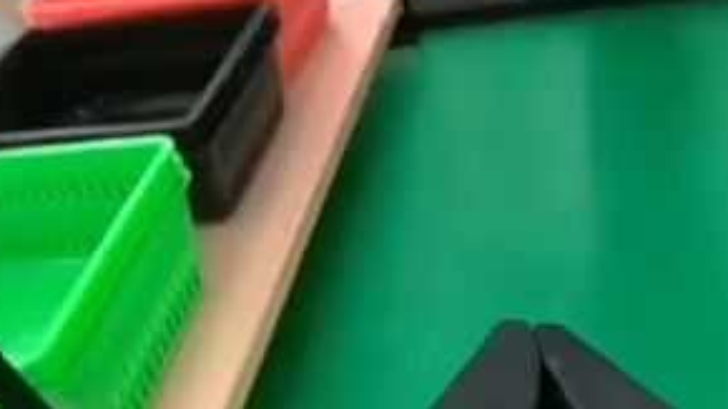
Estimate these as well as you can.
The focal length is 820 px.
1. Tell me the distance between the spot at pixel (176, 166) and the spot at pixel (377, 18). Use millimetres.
My estimate is 228 mm.
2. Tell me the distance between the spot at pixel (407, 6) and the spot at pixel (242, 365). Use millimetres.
My estimate is 339 mm.
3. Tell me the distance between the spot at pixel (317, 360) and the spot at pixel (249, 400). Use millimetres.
My estimate is 35 mm.
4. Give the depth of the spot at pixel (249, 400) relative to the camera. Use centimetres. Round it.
37 cm or so.
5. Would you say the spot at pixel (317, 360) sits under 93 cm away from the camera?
Yes.
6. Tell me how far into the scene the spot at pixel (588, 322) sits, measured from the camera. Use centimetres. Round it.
Estimated at 35 cm.
